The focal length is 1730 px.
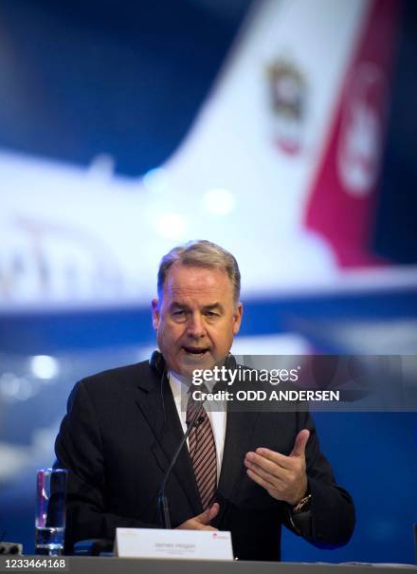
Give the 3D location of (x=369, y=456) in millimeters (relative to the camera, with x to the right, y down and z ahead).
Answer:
(651, 687, 6996)

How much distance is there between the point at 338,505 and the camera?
5016mm

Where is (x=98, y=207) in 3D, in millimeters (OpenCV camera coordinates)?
(-448, -323, 7008)

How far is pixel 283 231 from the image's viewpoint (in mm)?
7121

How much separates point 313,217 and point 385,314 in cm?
51

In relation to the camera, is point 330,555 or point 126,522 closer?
point 126,522

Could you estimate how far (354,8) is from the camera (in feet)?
24.9

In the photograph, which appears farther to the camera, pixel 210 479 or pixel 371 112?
pixel 371 112

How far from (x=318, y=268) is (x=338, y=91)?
0.82 meters

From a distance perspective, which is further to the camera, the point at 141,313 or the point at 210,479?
the point at 141,313

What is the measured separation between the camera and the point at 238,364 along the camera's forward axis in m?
5.30

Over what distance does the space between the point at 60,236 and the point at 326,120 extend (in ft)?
4.24

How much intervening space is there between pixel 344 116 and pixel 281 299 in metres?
0.89

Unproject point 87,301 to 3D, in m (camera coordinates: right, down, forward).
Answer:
(-0.48, 0.06, 6.93)

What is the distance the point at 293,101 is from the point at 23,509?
2.04 meters

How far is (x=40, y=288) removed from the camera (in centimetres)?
687

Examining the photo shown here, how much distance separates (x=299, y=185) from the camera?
723 centimetres

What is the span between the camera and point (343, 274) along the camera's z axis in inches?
281

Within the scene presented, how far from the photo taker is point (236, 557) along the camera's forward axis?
5.00 metres

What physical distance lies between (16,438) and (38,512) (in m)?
2.59

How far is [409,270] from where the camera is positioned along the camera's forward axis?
720 centimetres
